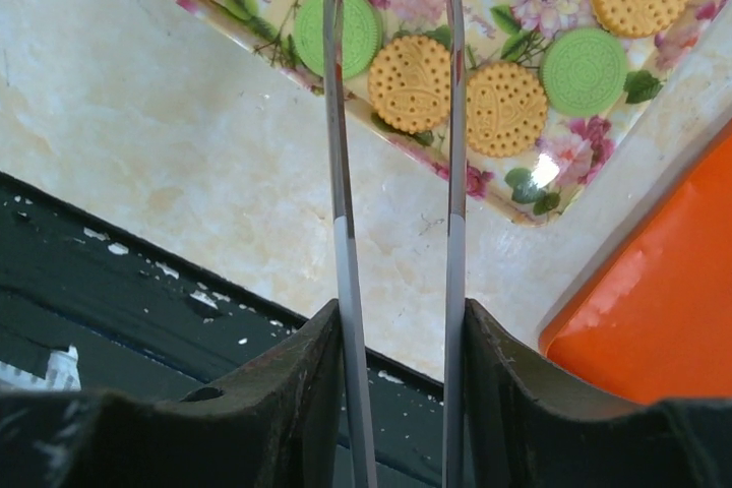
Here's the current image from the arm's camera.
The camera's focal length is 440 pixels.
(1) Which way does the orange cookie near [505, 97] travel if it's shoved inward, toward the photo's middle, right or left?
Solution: left
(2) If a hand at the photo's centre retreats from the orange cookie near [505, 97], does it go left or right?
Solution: left
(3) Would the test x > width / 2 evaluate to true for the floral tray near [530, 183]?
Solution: yes
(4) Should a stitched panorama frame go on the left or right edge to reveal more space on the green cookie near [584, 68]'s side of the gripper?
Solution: right
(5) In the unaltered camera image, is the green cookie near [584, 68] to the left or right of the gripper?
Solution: right
